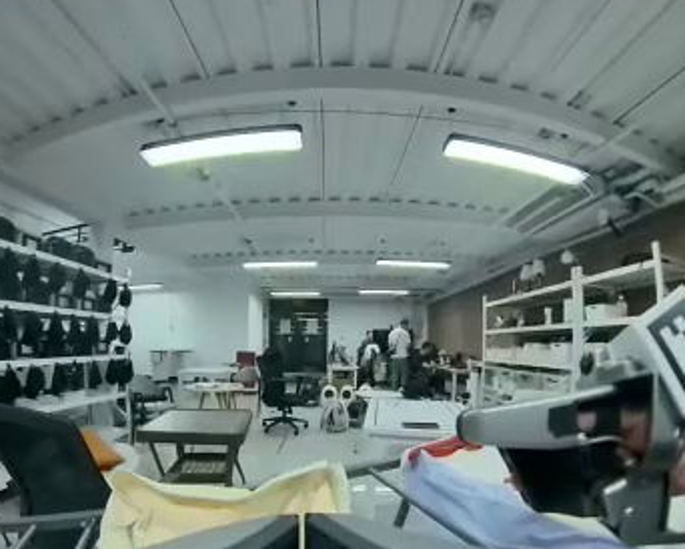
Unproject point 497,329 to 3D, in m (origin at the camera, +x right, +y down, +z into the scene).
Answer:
(2.364, 0.731, 4.376)

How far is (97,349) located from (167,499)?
3.073 meters

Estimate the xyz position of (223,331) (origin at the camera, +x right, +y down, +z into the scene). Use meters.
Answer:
(-1.941, 0.876, 4.624)

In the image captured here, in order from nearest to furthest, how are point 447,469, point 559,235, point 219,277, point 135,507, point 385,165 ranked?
point 135,507, point 447,469, point 385,165, point 559,235, point 219,277

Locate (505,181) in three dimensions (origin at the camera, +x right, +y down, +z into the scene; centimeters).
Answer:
(176.8, -107.4, 326.3)

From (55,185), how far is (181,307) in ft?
9.042

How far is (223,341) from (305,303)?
164.2 cm

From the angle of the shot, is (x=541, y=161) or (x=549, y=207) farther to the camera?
(x=549, y=207)

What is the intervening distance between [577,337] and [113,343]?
490.5cm

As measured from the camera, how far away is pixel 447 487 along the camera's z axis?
403 millimetres

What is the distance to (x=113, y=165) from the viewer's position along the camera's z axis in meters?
2.562

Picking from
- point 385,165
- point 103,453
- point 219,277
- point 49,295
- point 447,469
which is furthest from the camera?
point 219,277

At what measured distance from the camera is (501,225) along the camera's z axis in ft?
12.982

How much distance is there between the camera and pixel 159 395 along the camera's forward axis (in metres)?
2.865

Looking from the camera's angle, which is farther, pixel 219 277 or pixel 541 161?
pixel 219 277

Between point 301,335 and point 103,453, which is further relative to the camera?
point 301,335

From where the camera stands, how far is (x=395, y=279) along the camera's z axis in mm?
5429

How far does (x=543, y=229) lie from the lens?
362.7cm

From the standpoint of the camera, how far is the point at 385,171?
10.631 feet

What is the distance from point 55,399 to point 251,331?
316.1 cm

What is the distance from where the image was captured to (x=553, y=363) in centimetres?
300.8

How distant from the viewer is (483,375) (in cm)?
451.9

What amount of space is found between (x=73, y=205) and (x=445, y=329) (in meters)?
6.083
